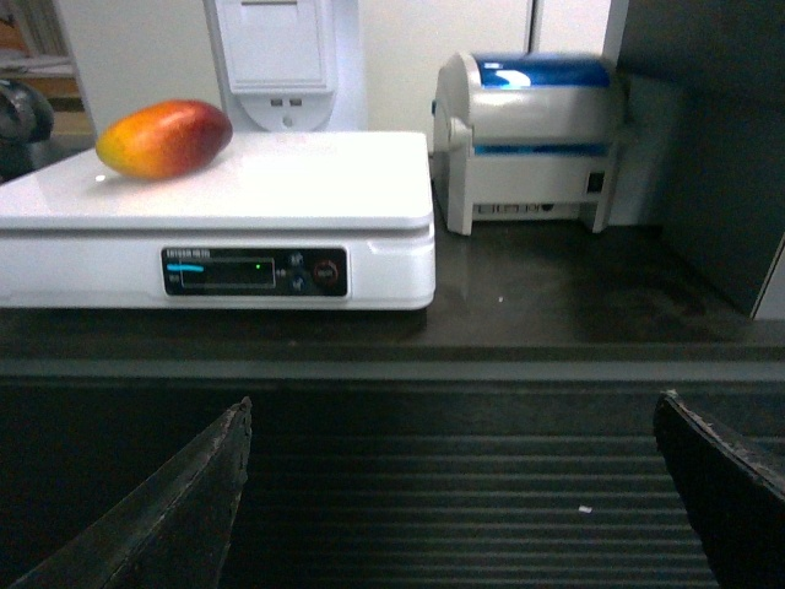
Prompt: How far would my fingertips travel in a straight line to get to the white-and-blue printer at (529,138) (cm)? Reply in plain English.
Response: Straight-line range from the fingertips to the white-and-blue printer at (529,138): 43.4 cm.

